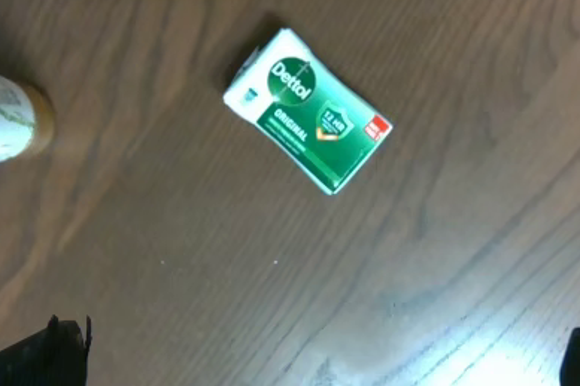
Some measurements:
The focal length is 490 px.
Input: Ignore everything else; how wide is the green Dettol soap pack? In m, please. Tell me briefly.
Output: Approximately 0.050 m.
Input: How big is the green Dettol soap pack along its longest side? In m, please. Tell me briefly.
Output: Roughly 0.088 m at its longest.
